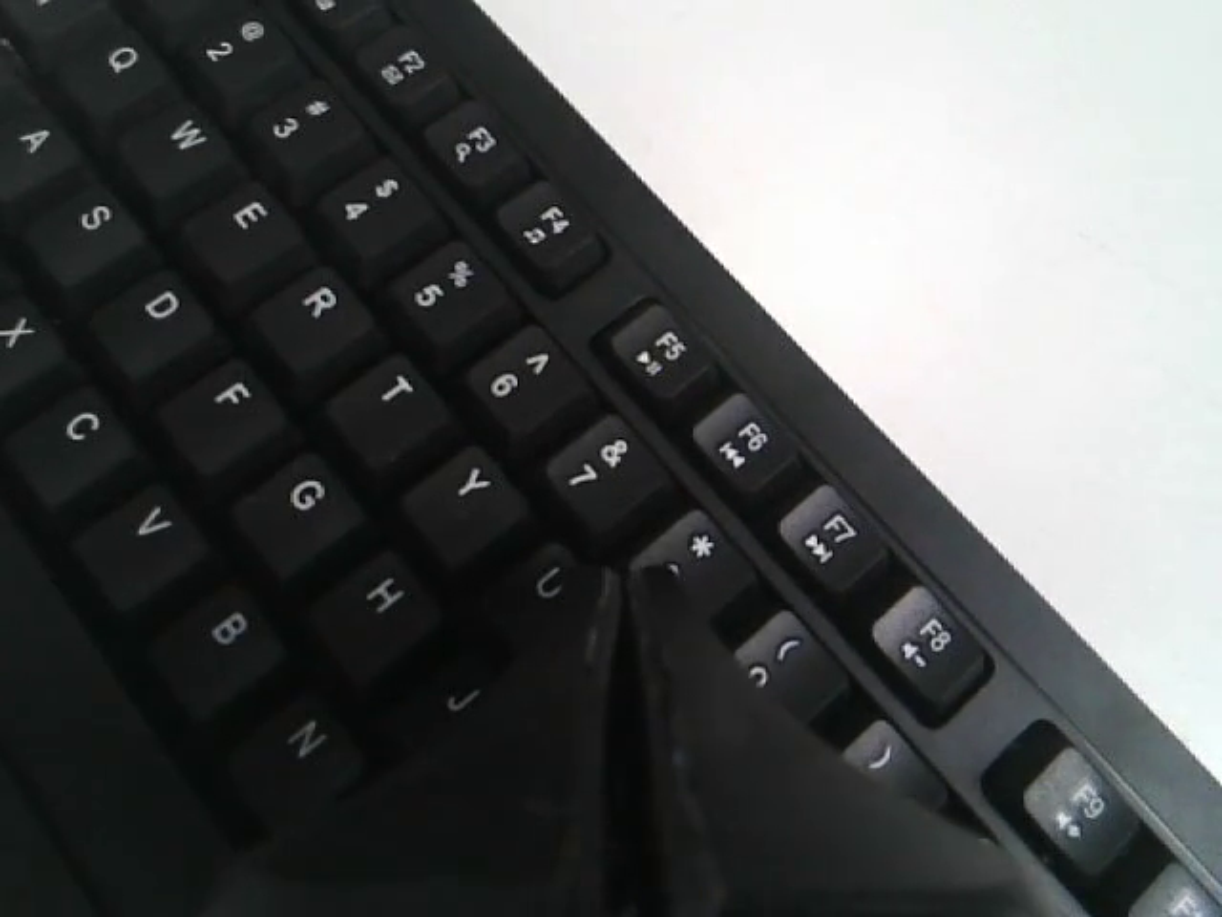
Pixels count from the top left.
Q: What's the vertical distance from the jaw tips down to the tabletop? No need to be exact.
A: 1 in.
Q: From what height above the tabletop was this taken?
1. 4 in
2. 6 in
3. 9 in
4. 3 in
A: 2. 6 in
